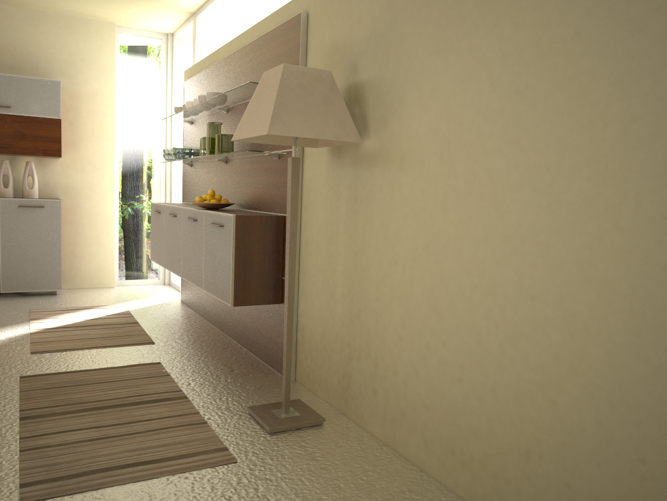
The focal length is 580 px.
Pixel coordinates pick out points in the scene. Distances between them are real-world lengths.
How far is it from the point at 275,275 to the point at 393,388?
128 centimetres

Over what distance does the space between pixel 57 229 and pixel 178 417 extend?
3896 millimetres

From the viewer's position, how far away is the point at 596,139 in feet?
5.72

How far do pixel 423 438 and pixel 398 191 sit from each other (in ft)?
3.60

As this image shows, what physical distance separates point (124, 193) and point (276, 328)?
3832 mm

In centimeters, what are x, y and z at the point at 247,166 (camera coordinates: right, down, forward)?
(-63, -62, 426)

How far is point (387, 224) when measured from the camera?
8.99 ft

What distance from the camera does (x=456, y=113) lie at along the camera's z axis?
2.30 m

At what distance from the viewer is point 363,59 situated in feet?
9.54

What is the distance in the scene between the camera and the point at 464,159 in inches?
89.0

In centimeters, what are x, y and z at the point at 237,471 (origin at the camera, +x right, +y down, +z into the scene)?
(-41, 94, 245)

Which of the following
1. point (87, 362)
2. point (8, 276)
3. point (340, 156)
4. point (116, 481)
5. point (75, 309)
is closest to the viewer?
point (116, 481)

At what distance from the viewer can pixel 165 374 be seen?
3.69 m

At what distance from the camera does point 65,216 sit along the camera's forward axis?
643cm

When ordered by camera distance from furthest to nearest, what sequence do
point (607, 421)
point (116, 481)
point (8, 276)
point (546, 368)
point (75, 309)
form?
point (8, 276) → point (75, 309) → point (116, 481) → point (546, 368) → point (607, 421)

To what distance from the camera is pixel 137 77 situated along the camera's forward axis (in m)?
6.75

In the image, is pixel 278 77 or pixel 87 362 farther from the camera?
pixel 87 362

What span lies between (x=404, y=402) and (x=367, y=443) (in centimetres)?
32

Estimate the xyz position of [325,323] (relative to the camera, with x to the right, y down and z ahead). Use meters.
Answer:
(-0.05, 0.42, 3.30)

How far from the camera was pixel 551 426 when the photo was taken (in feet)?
6.25

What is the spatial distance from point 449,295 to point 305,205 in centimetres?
141

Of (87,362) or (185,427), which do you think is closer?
(185,427)

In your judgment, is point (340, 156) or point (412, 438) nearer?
point (412, 438)
